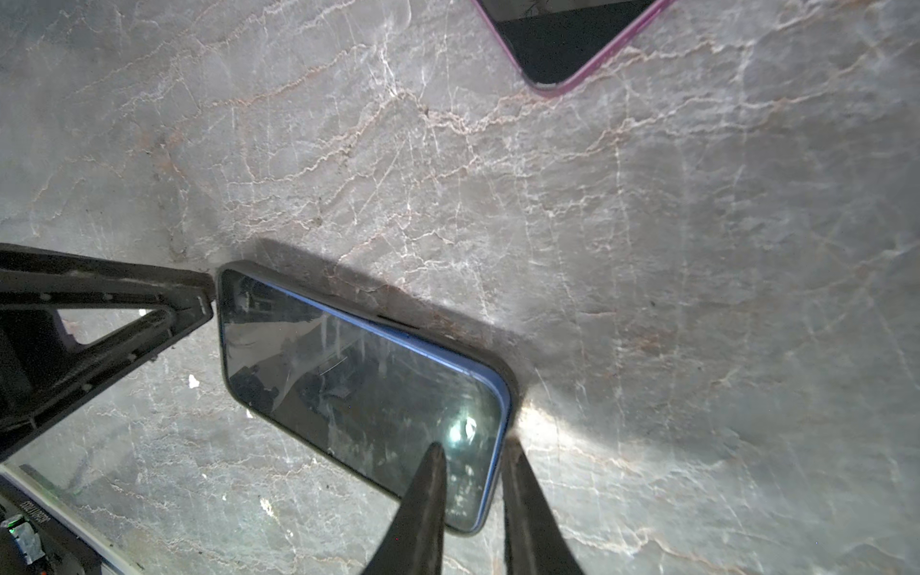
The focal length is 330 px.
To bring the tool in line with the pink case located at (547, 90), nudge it right.
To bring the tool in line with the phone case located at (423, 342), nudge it left.
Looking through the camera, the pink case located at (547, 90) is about 10.3 cm away.
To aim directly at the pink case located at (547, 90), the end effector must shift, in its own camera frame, up.
